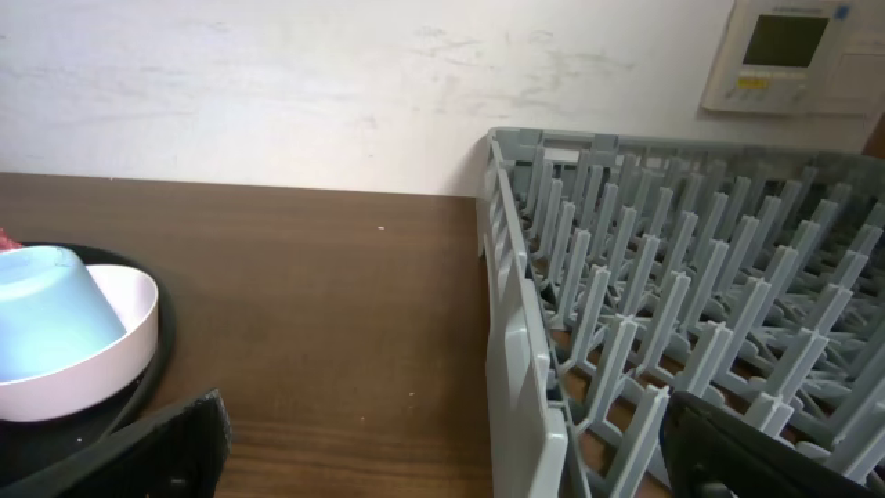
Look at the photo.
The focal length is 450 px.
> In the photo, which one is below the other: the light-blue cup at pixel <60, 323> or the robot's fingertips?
the robot's fingertips
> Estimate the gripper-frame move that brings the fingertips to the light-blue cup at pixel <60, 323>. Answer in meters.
left 0.226, down 0.080, forward 0.149
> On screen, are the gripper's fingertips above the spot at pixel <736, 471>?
yep
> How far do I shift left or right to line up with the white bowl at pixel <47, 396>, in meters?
left 0.229
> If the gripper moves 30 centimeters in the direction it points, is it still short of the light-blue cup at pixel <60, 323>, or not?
nope
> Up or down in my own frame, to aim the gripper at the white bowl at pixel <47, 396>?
down
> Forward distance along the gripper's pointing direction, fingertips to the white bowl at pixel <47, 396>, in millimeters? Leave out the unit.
127
